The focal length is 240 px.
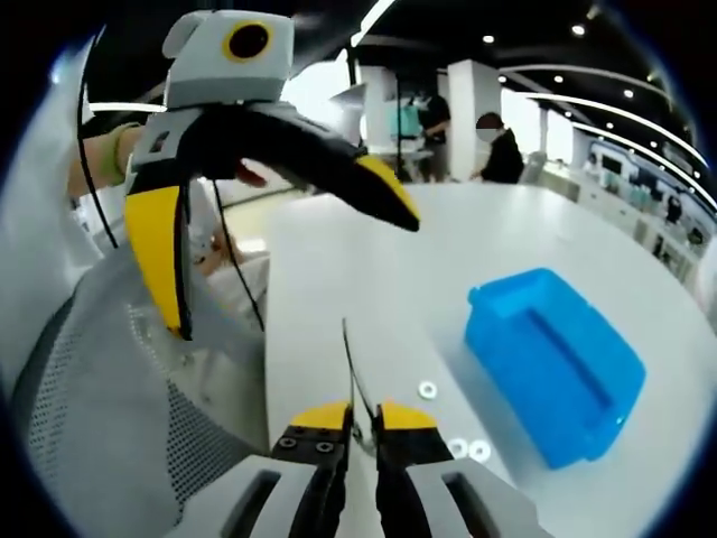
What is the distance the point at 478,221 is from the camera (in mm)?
440

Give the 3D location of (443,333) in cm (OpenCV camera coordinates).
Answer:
(7.9, 4.4, 21.6)

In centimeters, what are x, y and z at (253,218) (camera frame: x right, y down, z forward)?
(-141.1, -92.6, 281.2)

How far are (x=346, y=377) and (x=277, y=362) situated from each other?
6.7 centimetres

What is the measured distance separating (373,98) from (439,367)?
418.8 centimetres

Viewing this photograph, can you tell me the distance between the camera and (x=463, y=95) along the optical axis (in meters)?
2.522

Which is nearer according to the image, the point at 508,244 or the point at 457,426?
the point at 457,426

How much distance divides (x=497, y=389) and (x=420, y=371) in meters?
0.070

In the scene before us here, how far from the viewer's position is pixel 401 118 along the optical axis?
147.6 centimetres

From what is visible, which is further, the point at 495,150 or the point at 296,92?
the point at 296,92

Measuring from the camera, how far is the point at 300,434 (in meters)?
0.069

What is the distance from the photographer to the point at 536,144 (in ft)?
10.125

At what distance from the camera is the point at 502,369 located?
0.154m

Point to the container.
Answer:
[560, 376]

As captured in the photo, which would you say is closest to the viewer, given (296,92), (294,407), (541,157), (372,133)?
(294,407)

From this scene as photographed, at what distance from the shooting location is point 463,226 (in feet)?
1.370

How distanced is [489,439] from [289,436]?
5.68 inches

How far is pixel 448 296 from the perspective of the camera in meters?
0.260
